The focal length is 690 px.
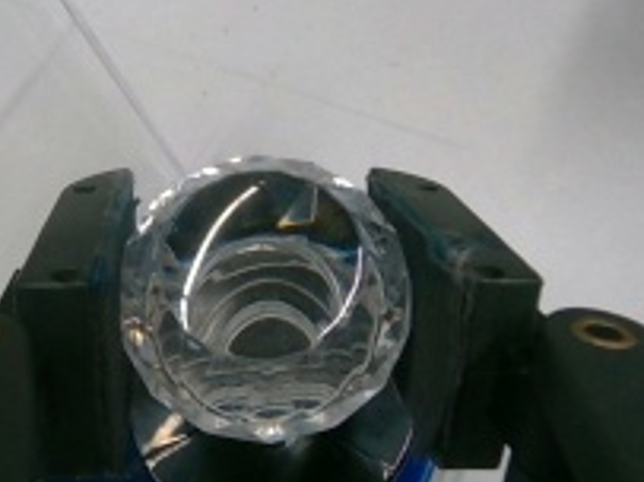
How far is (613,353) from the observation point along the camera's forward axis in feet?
0.259

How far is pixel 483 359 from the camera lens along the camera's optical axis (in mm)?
87

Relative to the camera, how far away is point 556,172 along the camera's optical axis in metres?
0.210

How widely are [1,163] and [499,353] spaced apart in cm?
16.7

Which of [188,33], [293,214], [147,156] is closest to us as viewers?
[293,214]

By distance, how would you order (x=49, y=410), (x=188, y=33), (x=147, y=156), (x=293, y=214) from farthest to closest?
(x=188, y=33)
(x=147, y=156)
(x=293, y=214)
(x=49, y=410)

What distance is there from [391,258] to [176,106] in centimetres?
13.4

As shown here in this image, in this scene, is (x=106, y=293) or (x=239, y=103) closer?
(x=106, y=293)

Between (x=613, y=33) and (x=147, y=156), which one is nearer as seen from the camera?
(x=147, y=156)

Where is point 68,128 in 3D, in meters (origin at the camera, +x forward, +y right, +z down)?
(0.207, -0.079, -0.035)

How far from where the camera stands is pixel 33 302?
76 mm

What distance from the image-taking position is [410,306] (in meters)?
0.098

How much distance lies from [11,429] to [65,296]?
20 millimetres

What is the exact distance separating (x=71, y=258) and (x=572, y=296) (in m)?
0.145

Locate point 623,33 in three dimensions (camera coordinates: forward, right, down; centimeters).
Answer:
(23.6, 9.3, -6.5)

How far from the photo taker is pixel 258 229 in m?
0.102

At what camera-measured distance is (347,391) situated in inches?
3.67

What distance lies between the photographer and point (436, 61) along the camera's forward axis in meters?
0.227

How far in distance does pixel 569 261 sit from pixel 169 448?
13.3 centimetres

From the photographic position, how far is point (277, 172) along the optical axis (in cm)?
10.2

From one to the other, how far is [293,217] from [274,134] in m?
0.112

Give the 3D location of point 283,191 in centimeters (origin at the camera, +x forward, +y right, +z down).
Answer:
(10.2, -0.6, -0.7)

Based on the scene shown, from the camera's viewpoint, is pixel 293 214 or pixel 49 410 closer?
pixel 49 410
